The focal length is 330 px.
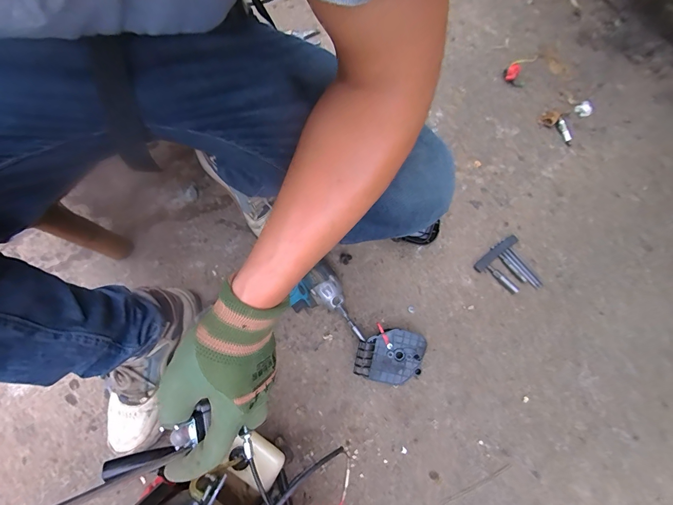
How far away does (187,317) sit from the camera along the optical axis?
597 mm

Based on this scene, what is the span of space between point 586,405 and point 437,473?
0.255 m

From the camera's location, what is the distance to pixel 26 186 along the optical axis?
31.9 centimetres

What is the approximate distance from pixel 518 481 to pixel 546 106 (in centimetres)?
66.8

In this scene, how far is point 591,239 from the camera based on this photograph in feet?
1.826

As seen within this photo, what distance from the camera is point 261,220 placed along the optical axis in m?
0.619

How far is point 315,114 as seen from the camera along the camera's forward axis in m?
0.259

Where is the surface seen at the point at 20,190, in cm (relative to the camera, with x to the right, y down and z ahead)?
(-30.7, -6.0, 31.7)

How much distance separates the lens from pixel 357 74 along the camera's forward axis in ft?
0.720

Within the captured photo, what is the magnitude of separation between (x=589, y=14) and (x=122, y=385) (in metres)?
1.130

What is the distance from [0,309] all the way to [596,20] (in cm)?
107.4

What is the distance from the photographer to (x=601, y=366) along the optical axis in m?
0.516

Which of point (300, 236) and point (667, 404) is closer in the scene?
point (300, 236)

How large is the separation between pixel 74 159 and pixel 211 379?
0.273 m

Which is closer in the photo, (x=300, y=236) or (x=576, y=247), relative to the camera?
(x=300, y=236)

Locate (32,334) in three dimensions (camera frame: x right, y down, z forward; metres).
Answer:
(-0.325, 0.088, 0.349)

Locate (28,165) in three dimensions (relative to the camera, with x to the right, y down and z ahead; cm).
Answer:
(-28.7, -8.1, 30.5)

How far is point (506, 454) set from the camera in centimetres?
50.6

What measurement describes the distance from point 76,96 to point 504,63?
740 millimetres

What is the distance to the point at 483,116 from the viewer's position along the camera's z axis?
66.0 centimetres

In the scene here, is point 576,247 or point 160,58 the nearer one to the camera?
point 160,58

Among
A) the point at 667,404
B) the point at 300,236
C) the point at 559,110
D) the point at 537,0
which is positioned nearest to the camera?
the point at 300,236

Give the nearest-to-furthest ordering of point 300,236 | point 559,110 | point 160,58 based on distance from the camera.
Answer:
point 300,236 < point 160,58 < point 559,110
